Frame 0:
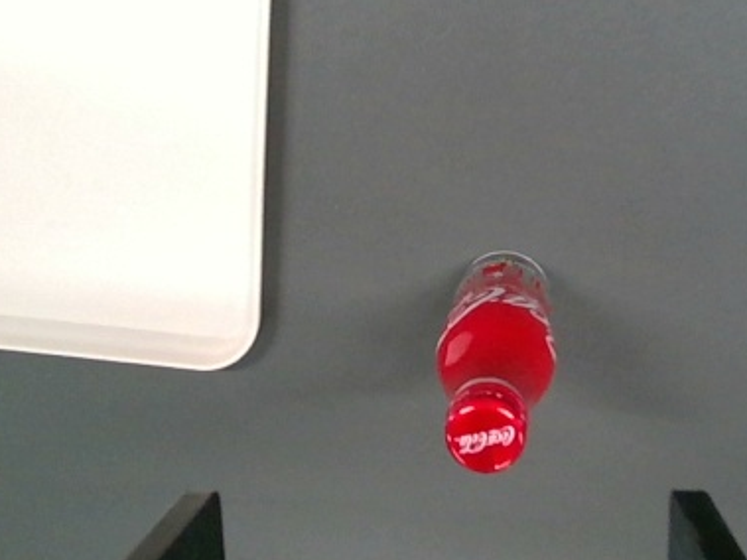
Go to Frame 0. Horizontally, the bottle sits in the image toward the right.
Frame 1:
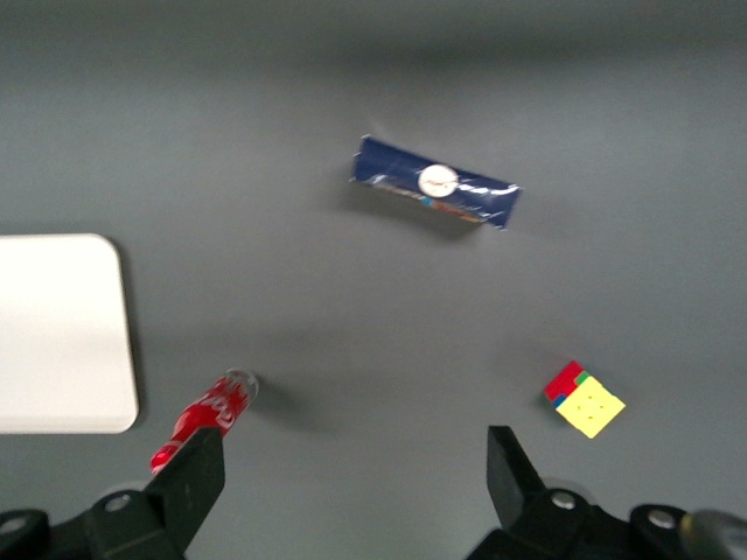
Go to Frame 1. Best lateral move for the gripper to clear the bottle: right.
